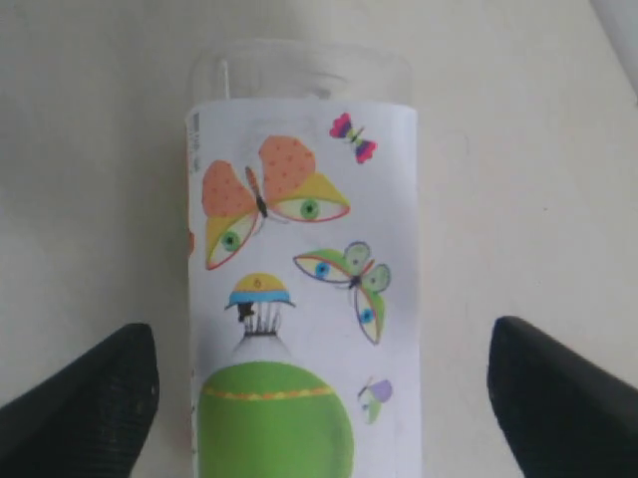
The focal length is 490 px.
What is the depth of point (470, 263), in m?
0.199
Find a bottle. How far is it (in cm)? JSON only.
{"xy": [299, 229], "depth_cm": 11.4}
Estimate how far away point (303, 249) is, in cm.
11.4
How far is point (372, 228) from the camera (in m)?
0.119
